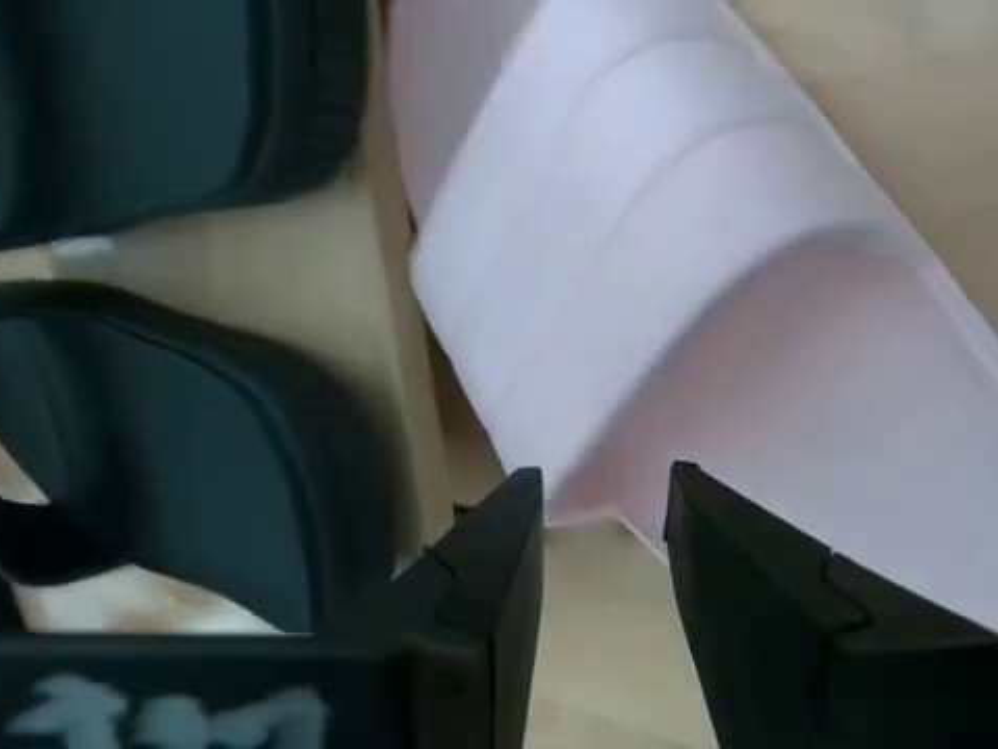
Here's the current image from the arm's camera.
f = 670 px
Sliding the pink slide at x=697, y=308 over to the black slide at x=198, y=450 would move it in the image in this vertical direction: down.
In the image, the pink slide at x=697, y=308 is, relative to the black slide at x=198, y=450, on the right.
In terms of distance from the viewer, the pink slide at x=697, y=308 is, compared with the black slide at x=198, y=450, closer.
